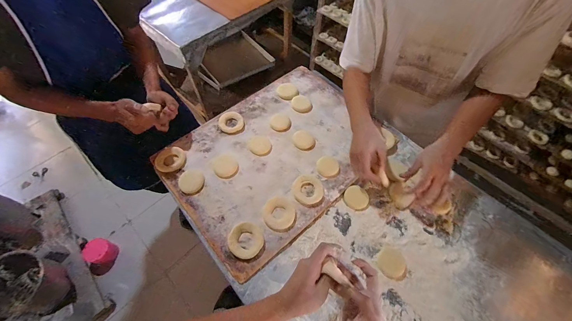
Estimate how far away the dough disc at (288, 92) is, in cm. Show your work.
Edges: (276, 91), (298, 91)
Actual size ≈ 7.5 cm
Size in the image = 298 − 276 = 22 px
Focal length ≈ 250 px
Depth = focal length × actual size / size in the image = 250 × 7.5 / 22 = 85.2 cm
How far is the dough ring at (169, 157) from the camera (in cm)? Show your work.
Edges: (154, 159), (186, 159)
Actual size ≈ 8.9 cm
Size in the image = 186 − 154 = 32 px
Depth = focal length × actual size / size in the image = 250 × 8.9 / 32 = 69.5 cm
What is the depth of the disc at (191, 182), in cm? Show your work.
Edges: (177, 182), (204, 182)
Actual size ≈ 7.1 cm
Size in the image = 204 − 177 = 27 px
Depth = focal length × actual size / size in the image = 250 × 7.1 / 27 = 65.7 cm
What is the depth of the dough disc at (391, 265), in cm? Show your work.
Edges: (391, 246), (391, 279)
Actual size ≈ 7.5 cm
Size in the image = 279 − 246 = 33 px
Depth = focal length × actual size / size in the image = 250 × 7.5 / 33 = 56.8 cm
